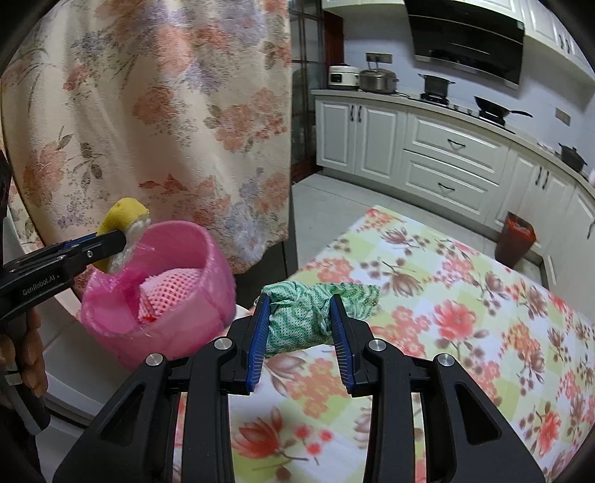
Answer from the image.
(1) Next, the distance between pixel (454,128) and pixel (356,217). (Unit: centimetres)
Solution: About 92.7 centimetres.
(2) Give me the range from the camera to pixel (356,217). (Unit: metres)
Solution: 1.518 metres.
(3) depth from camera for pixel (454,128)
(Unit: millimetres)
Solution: Looks like 1063 millimetres.
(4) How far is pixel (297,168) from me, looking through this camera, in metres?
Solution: That's 2.032 metres.
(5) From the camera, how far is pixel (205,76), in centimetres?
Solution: 32.8 centimetres.
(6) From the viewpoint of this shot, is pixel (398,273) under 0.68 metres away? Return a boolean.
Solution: True
